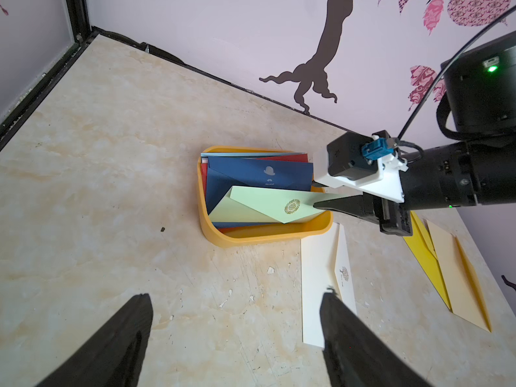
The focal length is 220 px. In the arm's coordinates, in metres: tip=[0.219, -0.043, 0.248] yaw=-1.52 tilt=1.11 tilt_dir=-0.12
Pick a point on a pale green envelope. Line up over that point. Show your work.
Pale green envelope: pixel (258, 205)
Spot straight below the gripper: (171, 333)
Error right in the image ≈ 0.093 m
Error up in the image ≈ 0.143 m
Image right, in the arm's axes = (cos(yaw), sin(yaw)) = (cos(-1.52), sin(-1.52)) = (0.051, -0.999)
Image up, in the arm's axes = (-sin(yaw), cos(yaw)) = (0.999, 0.051)
Move = error right × image right + error up × image up = 0.093 × (0.051, -0.999) + 0.143 × (0.999, 0.051) = (0.148, -0.086) m
Goal = tip + move = (0.219, -0.043) + (0.148, -0.086) = (0.367, -0.129) m
Length of the move = √(0.148² + (-0.086)²) = 0.171 m
Lined up before the move (within 0.02 m)? 0.171 ≥ 0.02, so no
